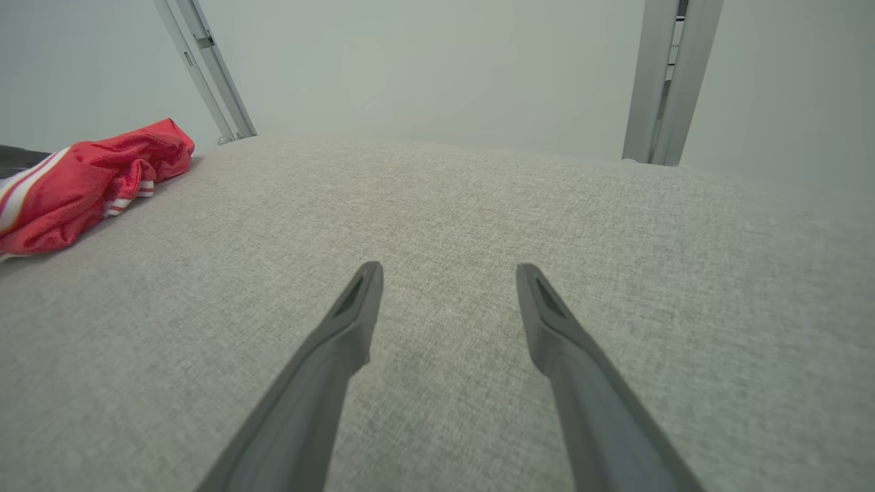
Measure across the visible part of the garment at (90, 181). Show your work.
Actual size ≈ 6.7 cm
Opposite edges: (78, 142), (103, 219)
Size in the image = √((103 - 78)² + (219 - 142)²) = 81 px
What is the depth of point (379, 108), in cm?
68.6
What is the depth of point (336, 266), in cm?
16.4
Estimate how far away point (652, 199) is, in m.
0.18
